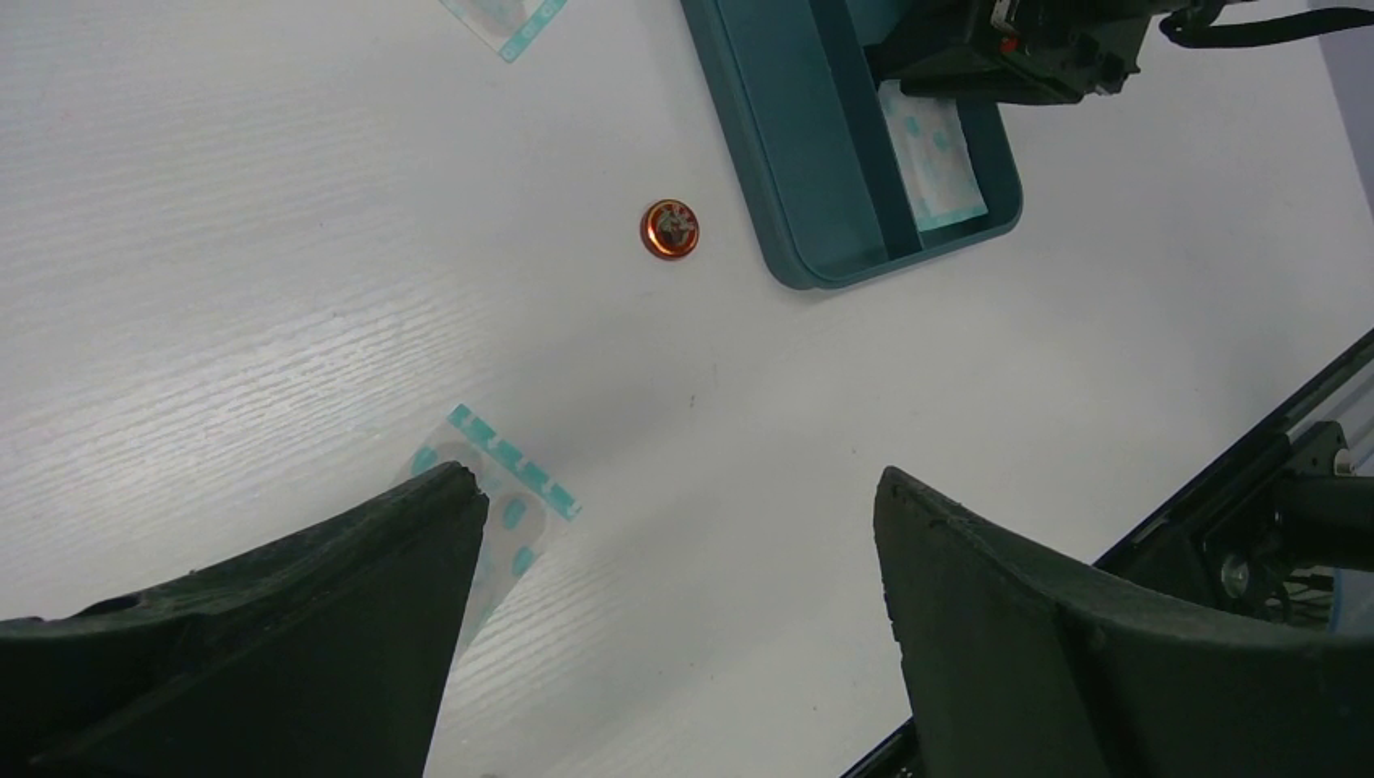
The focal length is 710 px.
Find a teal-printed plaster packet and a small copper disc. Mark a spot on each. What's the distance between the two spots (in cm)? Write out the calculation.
Teal-printed plaster packet: pixel (532, 509), depth ≈ 28.2 cm
Small copper disc: pixel (669, 230), depth ≈ 30.7 cm
Offset in the image plane ≈ 12.9 cm
Depth offset = 30.7 − 28.2 = 2.5 cm
Distance = √(offset in the image plane² + depth offset²) = √(12.9² + 2.5²) = 13.1 cm
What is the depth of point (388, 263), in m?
0.265
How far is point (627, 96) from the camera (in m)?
0.311
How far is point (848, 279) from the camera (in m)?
0.322
